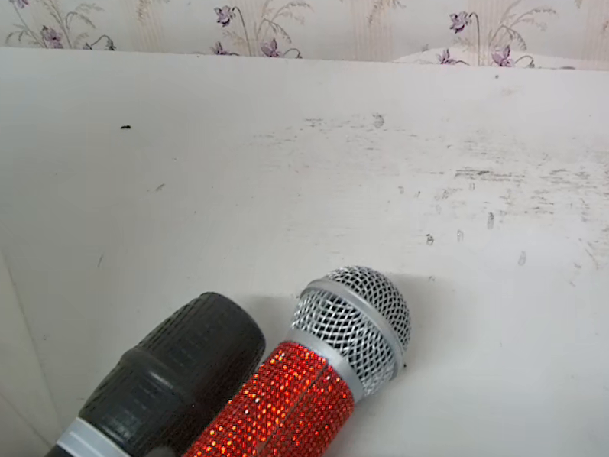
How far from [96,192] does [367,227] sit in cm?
18.5

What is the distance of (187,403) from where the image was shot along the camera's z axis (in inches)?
8.32

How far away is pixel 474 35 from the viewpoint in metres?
0.467

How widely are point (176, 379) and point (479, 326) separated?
0.133 m

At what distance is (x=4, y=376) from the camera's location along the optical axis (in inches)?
8.82

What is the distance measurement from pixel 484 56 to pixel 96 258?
366 millimetres

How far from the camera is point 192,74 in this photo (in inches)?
19.68

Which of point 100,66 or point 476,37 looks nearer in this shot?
point 476,37

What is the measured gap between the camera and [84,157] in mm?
421

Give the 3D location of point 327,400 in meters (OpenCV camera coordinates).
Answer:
(0.011, 0.058, 0.197)

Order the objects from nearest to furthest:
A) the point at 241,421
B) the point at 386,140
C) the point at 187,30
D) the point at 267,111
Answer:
the point at 241,421 < the point at 386,140 < the point at 267,111 < the point at 187,30

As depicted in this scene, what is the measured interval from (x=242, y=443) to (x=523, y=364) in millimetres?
123

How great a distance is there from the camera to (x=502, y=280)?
258 millimetres

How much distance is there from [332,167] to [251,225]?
0.069 meters

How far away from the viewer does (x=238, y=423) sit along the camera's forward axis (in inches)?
7.54

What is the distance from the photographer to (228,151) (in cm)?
39.4

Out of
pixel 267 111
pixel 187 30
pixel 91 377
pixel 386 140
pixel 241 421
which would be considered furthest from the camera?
pixel 187 30

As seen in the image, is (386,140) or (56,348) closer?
(56,348)

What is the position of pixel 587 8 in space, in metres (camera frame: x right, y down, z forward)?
(0.259, -0.189, 0.416)

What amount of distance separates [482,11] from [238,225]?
0.304m

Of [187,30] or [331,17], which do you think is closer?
[331,17]

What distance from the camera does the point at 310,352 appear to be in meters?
0.203

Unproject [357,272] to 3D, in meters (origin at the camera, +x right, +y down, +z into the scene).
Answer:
(0.024, 0.017, 0.218)
